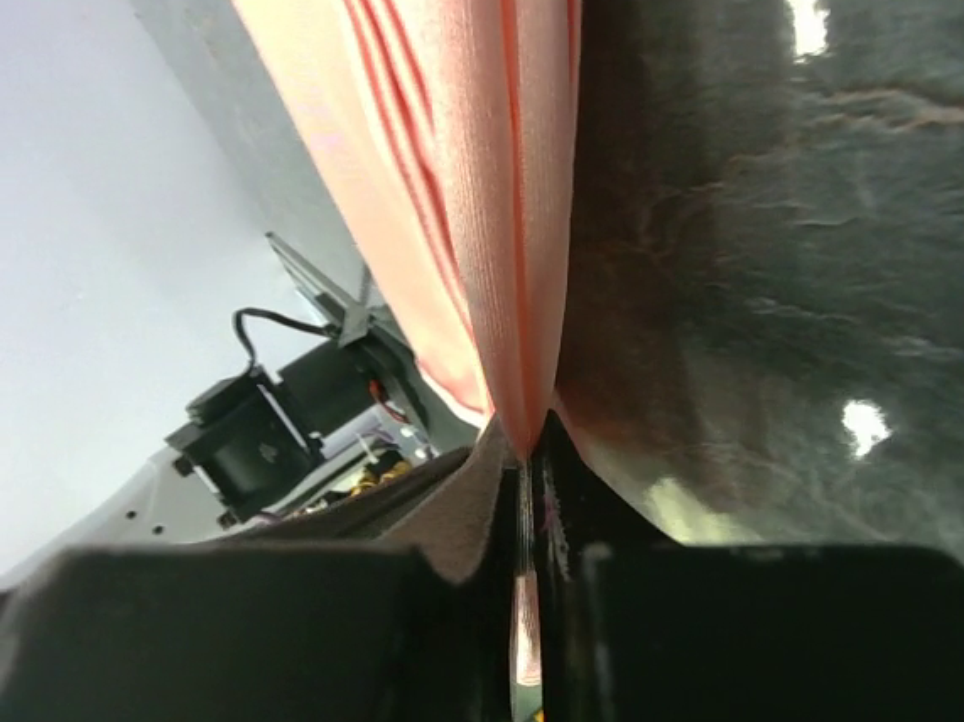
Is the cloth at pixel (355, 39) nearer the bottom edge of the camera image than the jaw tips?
no
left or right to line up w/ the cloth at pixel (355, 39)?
left
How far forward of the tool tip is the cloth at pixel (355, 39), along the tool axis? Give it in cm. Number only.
6
